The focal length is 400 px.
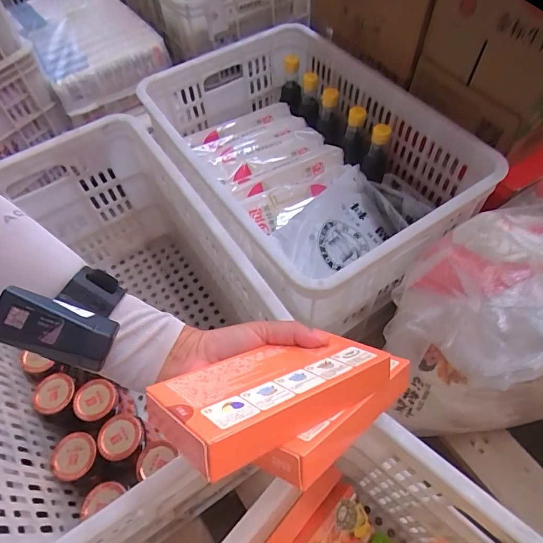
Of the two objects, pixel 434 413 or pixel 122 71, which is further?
pixel 122 71

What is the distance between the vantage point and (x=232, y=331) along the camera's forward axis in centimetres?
32.1

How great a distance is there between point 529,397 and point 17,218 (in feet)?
2.04

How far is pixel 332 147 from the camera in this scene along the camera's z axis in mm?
748

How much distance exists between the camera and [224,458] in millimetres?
207

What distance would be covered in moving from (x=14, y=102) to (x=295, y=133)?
58.0cm

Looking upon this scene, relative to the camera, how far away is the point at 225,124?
801 millimetres

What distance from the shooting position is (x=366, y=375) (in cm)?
27.9

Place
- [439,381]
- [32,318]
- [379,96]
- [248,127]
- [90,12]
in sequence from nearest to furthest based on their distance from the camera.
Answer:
[32,318] < [439,381] < [379,96] < [248,127] < [90,12]

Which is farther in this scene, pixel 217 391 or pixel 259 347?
pixel 259 347

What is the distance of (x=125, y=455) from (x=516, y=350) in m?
0.48

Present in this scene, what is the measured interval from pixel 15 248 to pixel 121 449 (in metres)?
0.37

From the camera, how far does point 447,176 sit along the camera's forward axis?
2.119 feet

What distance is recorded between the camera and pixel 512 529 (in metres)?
0.33

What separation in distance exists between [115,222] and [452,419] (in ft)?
2.26

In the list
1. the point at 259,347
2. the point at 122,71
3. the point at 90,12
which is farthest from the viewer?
the point at 90,12

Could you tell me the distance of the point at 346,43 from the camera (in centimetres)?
71.8

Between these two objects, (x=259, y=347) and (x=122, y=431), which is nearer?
(x=259, y=347)

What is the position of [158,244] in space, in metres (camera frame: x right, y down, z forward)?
(-0.246, -0.059, 0.881)

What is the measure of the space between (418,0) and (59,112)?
75.1 cm

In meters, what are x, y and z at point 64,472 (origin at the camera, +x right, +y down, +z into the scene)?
(-0.275, 0.267, 0.537)

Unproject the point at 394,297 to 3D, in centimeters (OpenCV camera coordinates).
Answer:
(17.7, 3.7, 57.8)

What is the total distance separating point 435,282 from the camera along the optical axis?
1.724 ft
